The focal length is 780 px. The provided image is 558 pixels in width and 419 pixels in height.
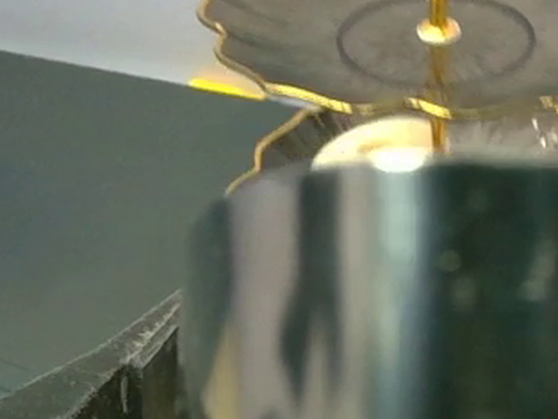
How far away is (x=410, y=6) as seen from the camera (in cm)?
31.2

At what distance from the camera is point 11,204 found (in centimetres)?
55.9

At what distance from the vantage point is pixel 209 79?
0.72 meters

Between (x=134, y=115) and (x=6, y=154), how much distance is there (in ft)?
0.32

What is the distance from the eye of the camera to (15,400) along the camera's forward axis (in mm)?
96

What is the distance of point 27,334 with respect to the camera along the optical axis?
47.0 centimetres

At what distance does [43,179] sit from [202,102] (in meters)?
0.13

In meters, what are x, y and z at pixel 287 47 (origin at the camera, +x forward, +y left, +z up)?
(0.288, -0.004, 0.060)

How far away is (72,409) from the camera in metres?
0.09

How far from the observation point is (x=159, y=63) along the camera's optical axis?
73.5 cm

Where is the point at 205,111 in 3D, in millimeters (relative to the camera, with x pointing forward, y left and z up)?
(606, 54, 75)

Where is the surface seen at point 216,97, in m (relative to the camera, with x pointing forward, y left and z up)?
(0.617, 0.046, 0.087)

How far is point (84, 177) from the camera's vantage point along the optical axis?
57.0cm

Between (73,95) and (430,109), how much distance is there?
446 mm

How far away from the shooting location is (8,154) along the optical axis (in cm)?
60.3
